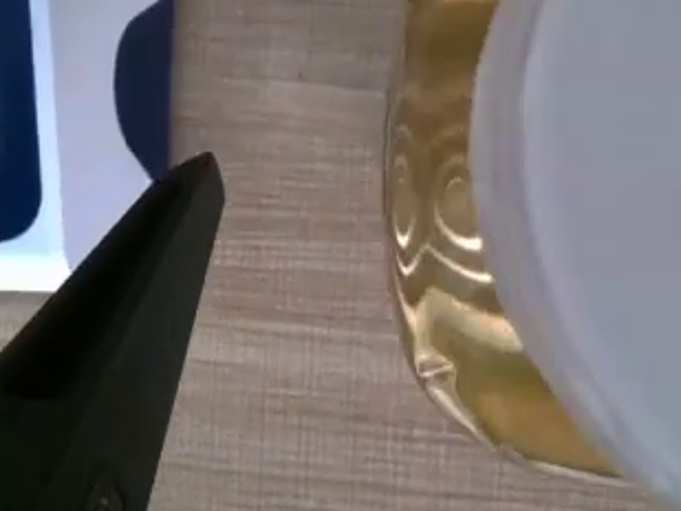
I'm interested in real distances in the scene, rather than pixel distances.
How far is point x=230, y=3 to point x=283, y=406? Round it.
11 cm
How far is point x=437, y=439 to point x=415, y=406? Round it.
1 cm
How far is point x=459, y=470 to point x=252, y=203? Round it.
9 cm
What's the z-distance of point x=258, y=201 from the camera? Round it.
That's 20 cm.
